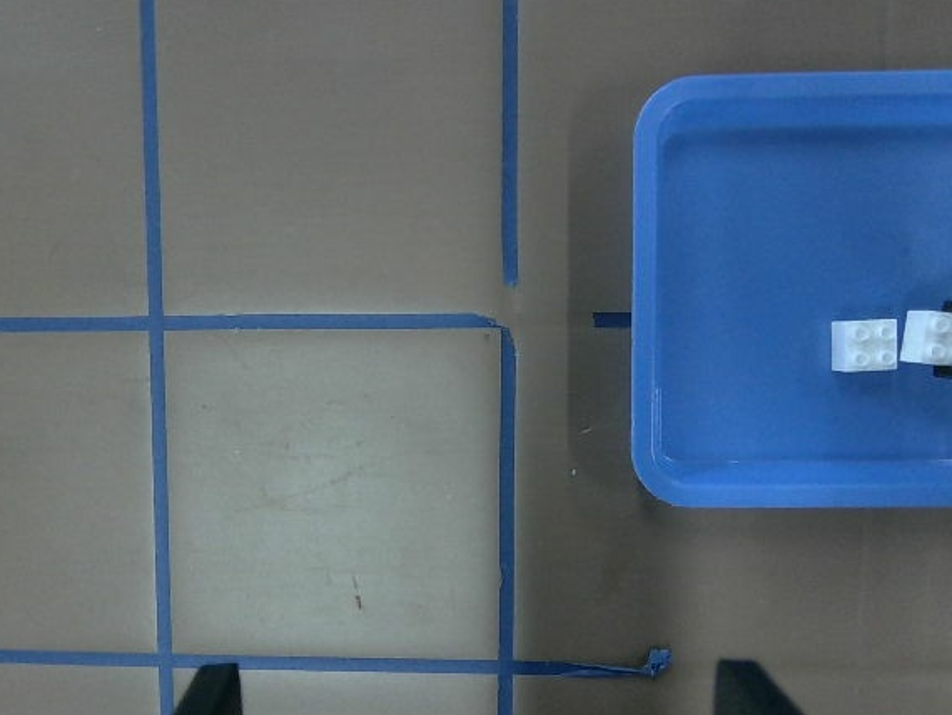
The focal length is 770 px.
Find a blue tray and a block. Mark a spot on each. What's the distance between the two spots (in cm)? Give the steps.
Blue tray: at (794, 197), depth: about 50.3 cm
Block: at (864, 343), depth: about 48.8 cm
Difference in the image plane: about 10.2 cm
Depth difference = 50.3 - 48.8 = 1.5 cm
Straight-line distance = sqrt(difference in the image plane^2 + depth difference^2) = sqrt(10.2^2 + 1.5^2) = 10.3 cm
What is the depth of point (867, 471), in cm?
50.2
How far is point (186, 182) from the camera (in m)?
0.53
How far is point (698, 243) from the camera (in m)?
0.51
